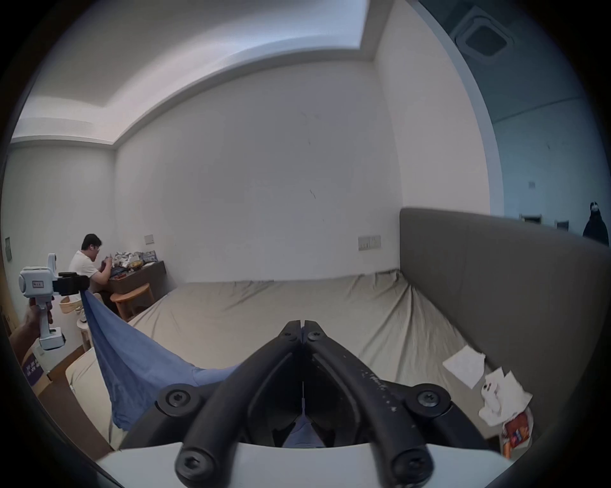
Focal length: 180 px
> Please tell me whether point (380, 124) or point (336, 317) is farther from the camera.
Point (380, 124)
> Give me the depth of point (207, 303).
Around 112.5 cm
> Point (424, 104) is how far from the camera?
Around 64.3 cm
